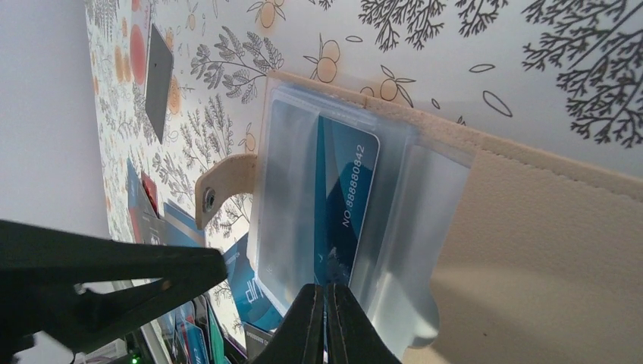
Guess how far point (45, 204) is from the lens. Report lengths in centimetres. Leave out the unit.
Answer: 57.2
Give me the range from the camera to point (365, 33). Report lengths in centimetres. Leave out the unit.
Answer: 10.4
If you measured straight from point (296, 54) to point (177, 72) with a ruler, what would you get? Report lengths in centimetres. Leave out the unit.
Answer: 14.2
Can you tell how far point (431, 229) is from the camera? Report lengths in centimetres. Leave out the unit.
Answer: 8.7
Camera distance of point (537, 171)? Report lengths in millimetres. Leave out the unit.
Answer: 64
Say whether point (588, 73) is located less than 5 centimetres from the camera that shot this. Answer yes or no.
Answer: No
